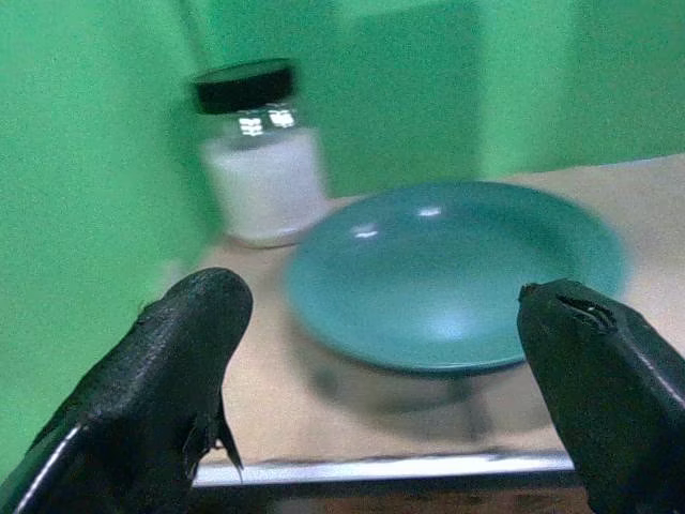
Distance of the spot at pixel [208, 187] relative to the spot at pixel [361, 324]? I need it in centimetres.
21.7 cm
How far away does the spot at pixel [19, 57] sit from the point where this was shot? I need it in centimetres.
24.7 cm
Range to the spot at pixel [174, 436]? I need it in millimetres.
67 mm
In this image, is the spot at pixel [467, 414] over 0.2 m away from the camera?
Yes
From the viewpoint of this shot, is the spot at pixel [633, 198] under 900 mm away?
Yes
